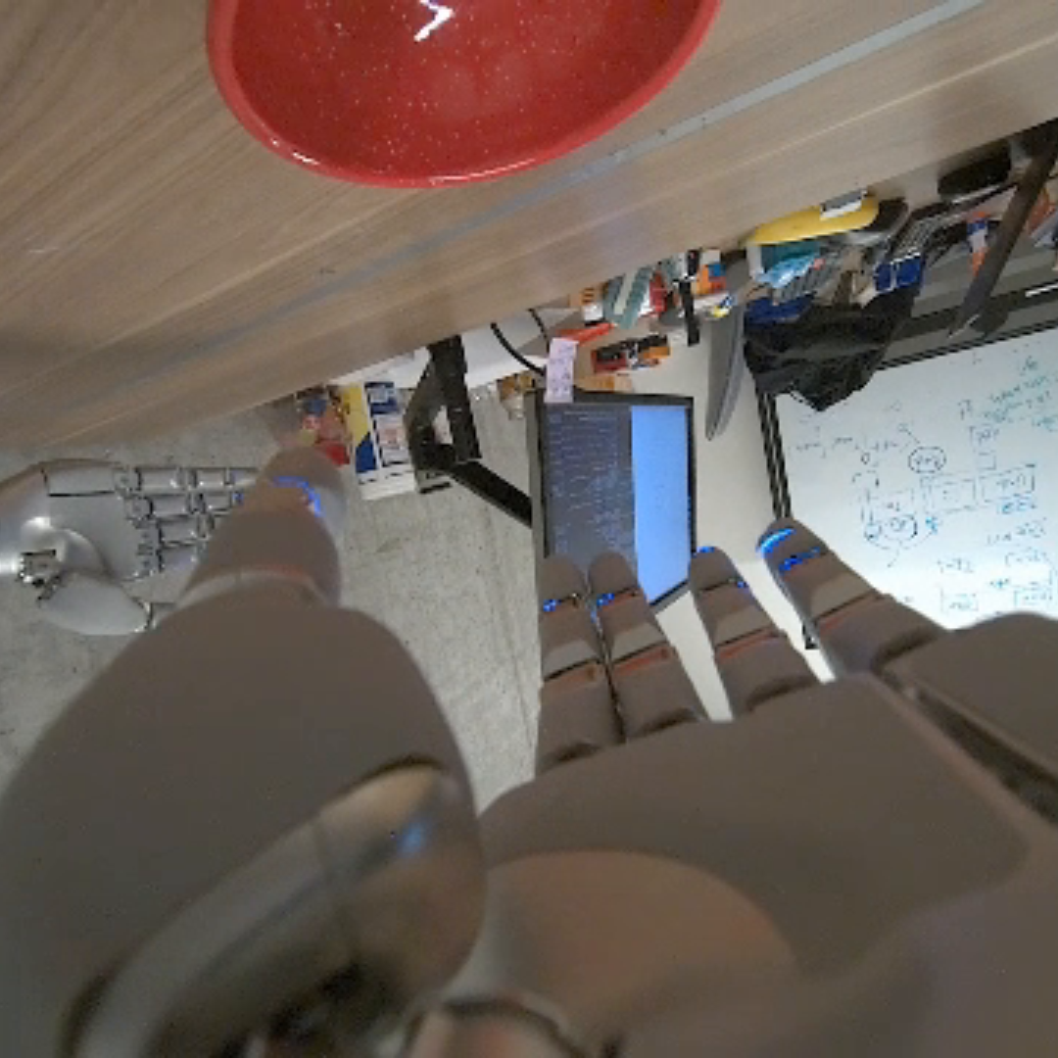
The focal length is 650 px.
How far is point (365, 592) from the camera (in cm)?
146.5
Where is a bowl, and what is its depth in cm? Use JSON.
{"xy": [451, 72], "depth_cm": 26.4}
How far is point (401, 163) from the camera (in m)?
0.27
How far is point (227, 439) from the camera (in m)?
1.20
